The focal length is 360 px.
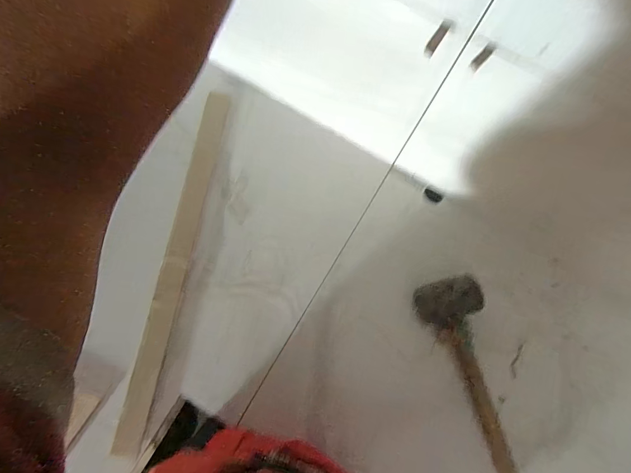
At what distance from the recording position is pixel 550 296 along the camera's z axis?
1.876 feet

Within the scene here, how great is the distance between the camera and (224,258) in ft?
1.906

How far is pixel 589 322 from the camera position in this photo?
57.1 centimetres

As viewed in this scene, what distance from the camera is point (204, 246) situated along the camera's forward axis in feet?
1.902

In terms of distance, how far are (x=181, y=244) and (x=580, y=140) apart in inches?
21.98

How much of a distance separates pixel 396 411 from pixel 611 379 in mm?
339

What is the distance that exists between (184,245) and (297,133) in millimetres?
273

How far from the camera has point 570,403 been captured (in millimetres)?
555

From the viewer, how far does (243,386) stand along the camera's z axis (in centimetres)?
55.4

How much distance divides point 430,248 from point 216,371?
39.6 centimetres

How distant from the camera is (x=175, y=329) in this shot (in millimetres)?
557

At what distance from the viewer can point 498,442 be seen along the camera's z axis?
53.5 cm

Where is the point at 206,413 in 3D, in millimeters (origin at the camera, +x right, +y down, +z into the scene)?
(-165, 267, 541)

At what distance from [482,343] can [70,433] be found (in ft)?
2.037

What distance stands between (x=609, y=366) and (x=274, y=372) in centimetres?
52.4

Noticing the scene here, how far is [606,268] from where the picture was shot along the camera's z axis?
1.841ft

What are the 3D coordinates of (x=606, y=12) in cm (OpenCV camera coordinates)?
(21.3, -16.5, 26.4)

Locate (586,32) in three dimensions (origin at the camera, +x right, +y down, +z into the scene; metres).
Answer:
(0.213, -0.161, 0.283)
